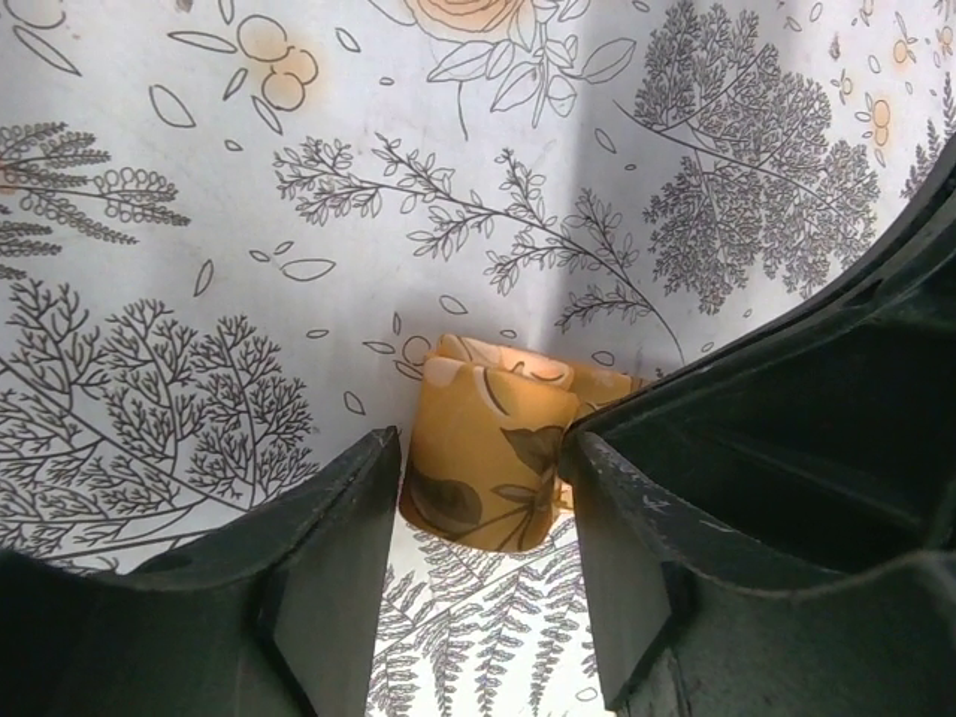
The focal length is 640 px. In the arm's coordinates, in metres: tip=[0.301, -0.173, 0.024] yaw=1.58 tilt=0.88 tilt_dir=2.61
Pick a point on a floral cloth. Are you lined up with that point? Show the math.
Floral cloth: at (203, 194)
Where the gripper would land if it went straight down: (480, 446)
Offset right in the image ≈ -0.055 m
Offset up in the image ≈ 0.055 m
Image right, in the arm's axes = (cos(yaw), sin(yaw)) = (cos(1.58), sin(1.58)) = (-0.009, 1.000)
Image up, in the arm's axes = (-sin(yaw), cos(yaw)) = (-1.000, -0.009)
Move = offset right · image right + offset up · image up = -0.055 · (-0.009, 1.000) + 0.055 · (-1.000, -0.009) = (-0.055, -0.055) m
Target = tip + move = (0.301, -0.173) + (-0.055, -0.055) = (0.246, -0.228) m
Length of the move = √((-0.055)² + (-0.055)²) = 0.078 m
Lined up (within 0.02 m)? 0.078 ≥ 0.02, so no
